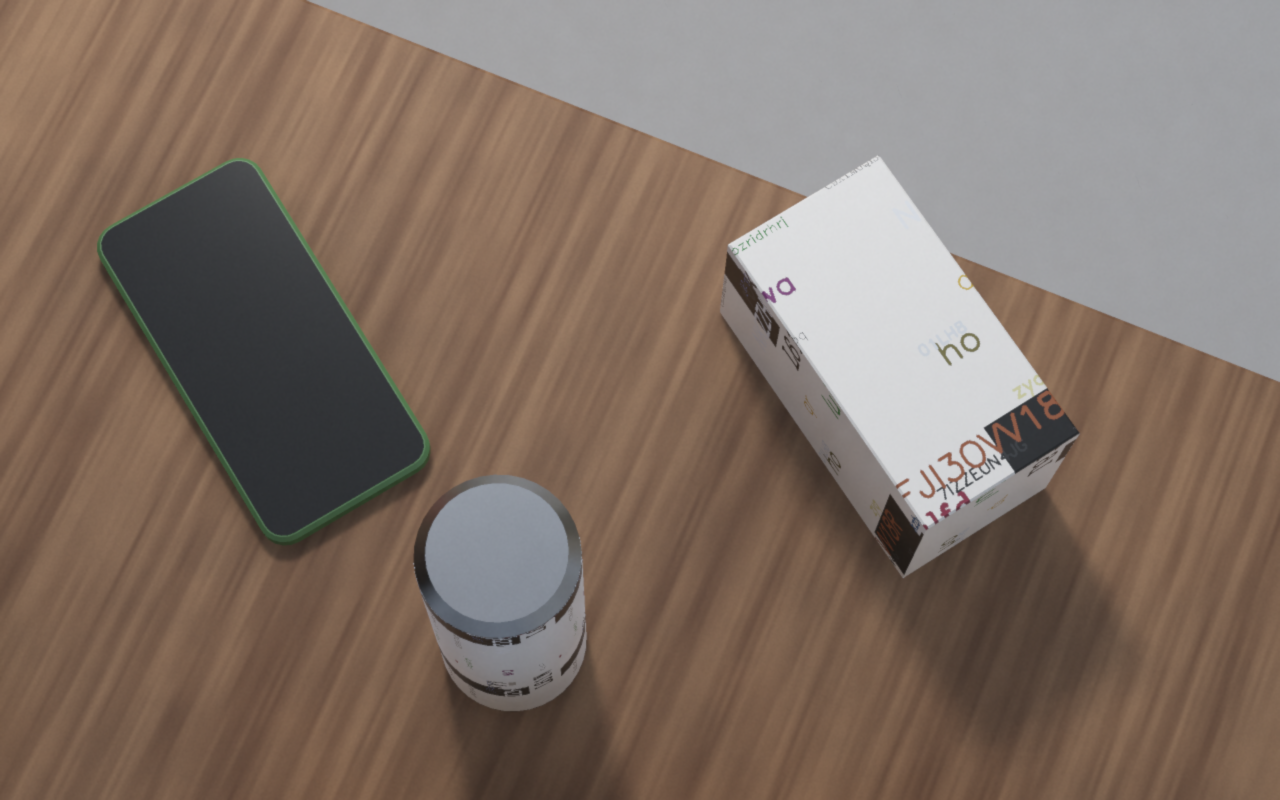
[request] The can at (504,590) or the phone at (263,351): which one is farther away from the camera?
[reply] The phone.
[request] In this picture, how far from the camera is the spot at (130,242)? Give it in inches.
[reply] Around 36.1 inches.
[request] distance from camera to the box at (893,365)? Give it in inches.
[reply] Around 33.0 inches.
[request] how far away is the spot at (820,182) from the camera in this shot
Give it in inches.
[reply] Around 68.0 inches.
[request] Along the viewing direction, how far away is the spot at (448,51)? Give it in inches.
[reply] Around 69.1 inches.
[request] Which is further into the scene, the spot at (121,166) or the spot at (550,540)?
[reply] The spot at (121,166).
